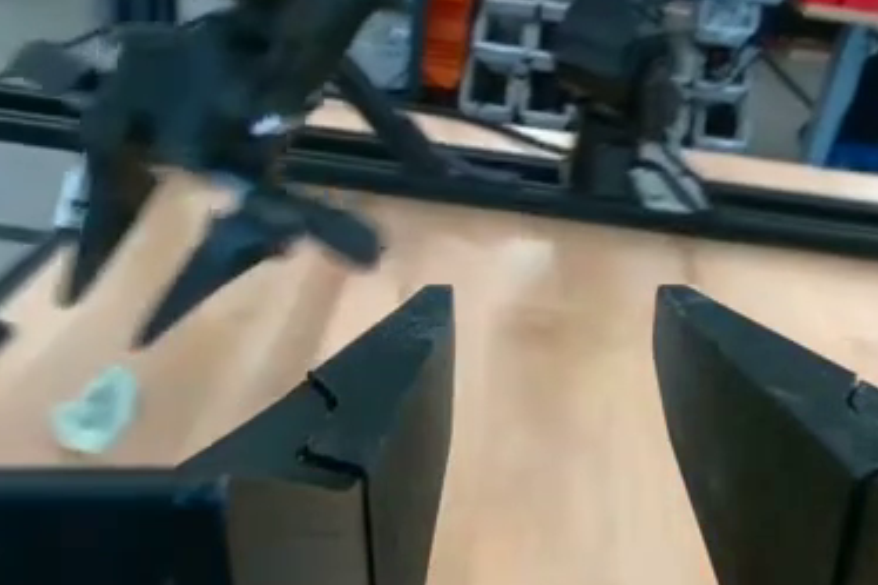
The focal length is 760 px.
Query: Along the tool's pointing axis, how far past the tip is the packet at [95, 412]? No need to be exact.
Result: 20 centimeters
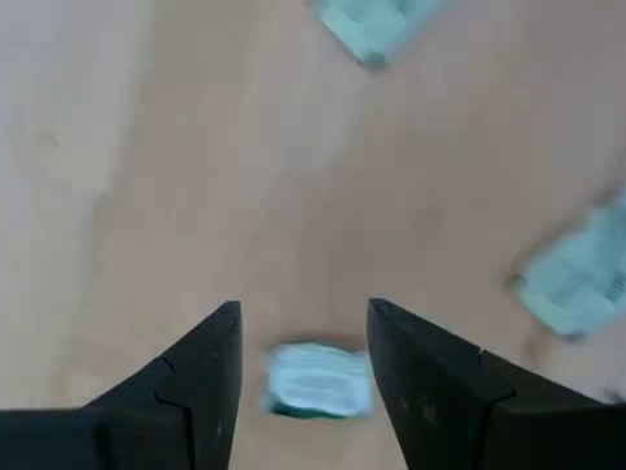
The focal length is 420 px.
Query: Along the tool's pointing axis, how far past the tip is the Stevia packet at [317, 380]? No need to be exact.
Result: 5 centimeters
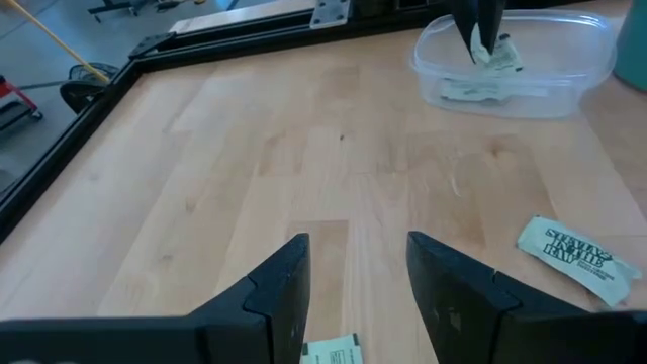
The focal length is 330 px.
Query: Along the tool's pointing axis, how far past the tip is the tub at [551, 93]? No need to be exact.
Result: 20 centimeters
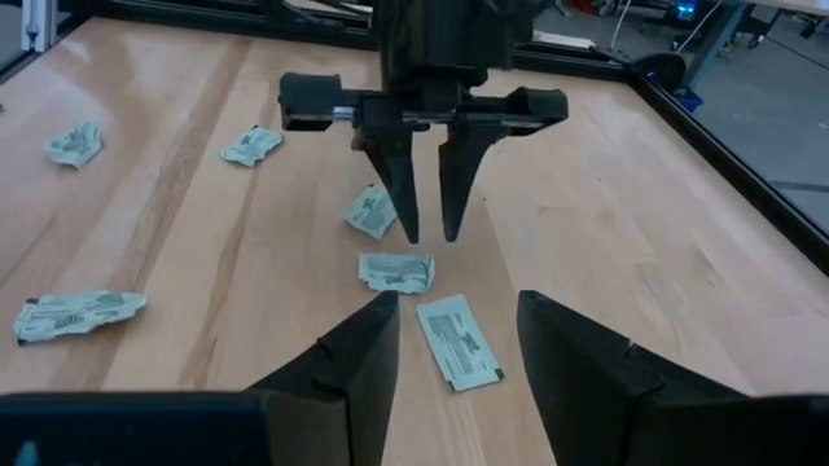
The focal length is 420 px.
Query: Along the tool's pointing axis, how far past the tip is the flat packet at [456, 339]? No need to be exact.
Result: 12 centimeters
